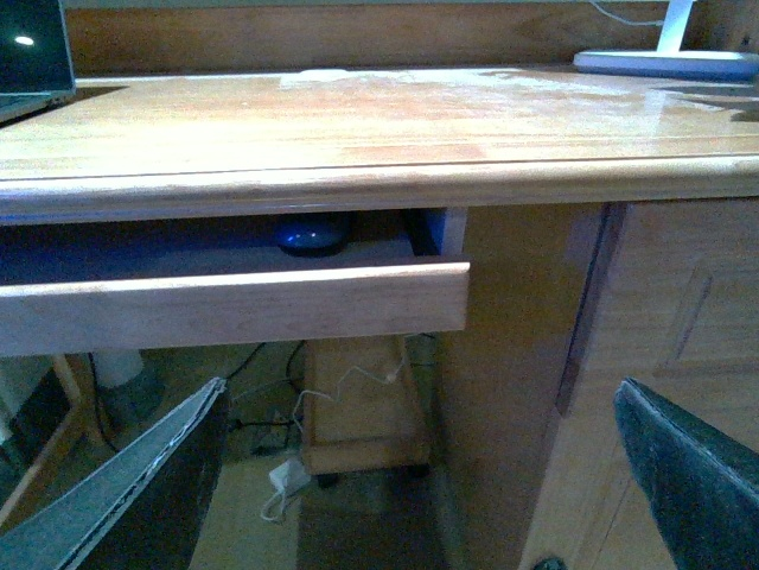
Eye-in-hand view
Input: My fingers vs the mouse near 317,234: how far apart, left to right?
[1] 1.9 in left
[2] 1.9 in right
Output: 1
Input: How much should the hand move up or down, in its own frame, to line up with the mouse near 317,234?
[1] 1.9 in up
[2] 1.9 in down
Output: 2
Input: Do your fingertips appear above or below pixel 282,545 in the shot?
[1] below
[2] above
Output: 2
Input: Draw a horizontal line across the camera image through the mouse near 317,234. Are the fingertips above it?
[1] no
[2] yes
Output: 1
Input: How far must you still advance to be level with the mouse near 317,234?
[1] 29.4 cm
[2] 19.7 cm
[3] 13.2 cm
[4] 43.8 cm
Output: 2
